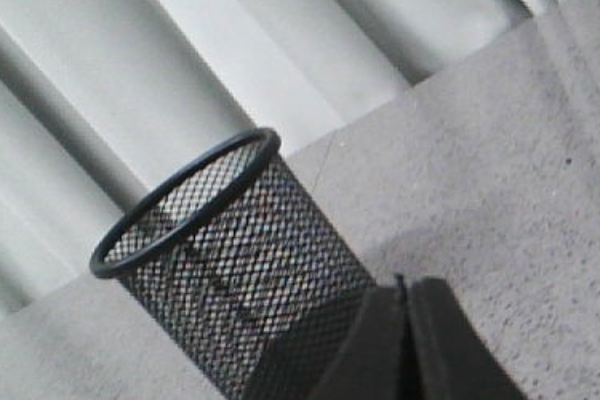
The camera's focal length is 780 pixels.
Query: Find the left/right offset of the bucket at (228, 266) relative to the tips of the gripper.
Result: 2.5 in to the left
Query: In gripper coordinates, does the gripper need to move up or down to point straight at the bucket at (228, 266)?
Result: down
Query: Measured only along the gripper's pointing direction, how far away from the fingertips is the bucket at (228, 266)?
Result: 6.0 in
